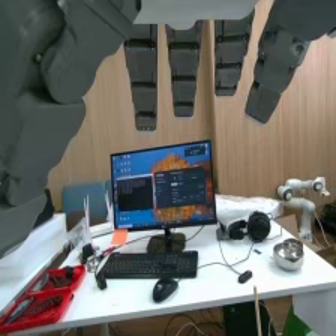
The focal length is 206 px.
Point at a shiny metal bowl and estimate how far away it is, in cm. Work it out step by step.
Position in the image: (289, 255)
Opposite edges: (274, 254), (303, 254)
Apparent span = 303 - 274 = 29 px
True span ≈ 11.4 cm
Distance = focal length × true span / apparent span = 206 × 11.4 / 29 = 81.0 cm
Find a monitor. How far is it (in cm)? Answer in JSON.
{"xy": [162, 186], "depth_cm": 108.8}
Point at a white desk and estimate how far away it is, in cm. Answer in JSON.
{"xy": [224, 289], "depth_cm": 75.7}
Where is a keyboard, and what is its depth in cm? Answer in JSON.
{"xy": [150, 264], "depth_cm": 93.0}
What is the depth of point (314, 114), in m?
2.742
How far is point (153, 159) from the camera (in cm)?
109.9
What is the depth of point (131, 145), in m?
2.770
